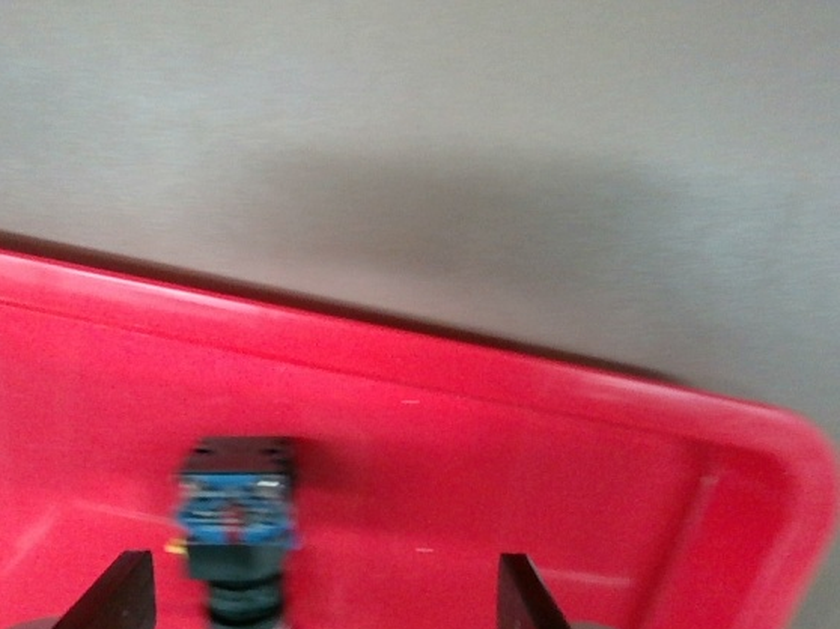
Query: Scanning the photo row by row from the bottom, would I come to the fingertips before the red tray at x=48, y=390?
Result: yes
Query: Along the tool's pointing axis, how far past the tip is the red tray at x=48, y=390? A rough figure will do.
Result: ~4 cm
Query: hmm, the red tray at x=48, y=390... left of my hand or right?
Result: left
